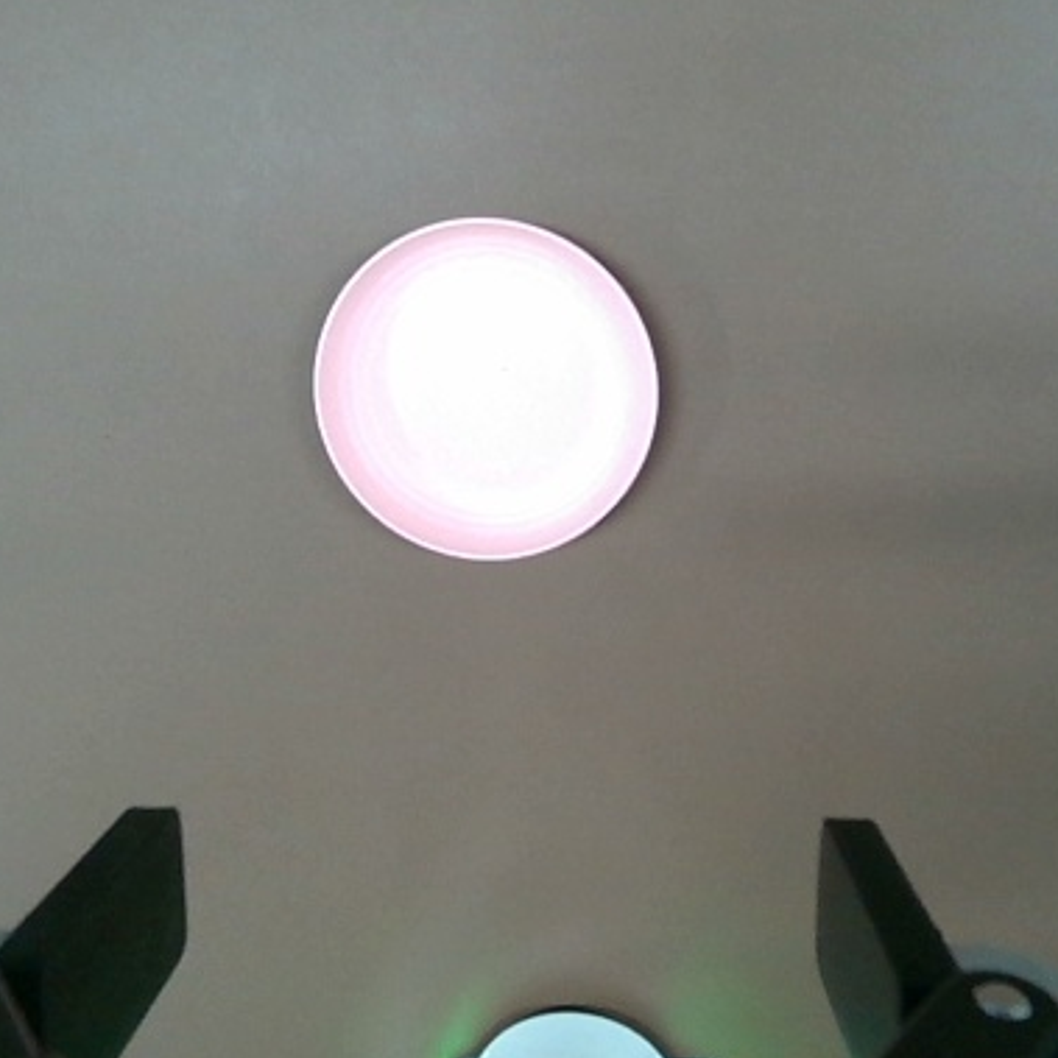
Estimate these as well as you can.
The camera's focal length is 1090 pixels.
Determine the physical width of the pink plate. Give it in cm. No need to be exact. 20 cm
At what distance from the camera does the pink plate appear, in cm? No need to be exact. 64 cm
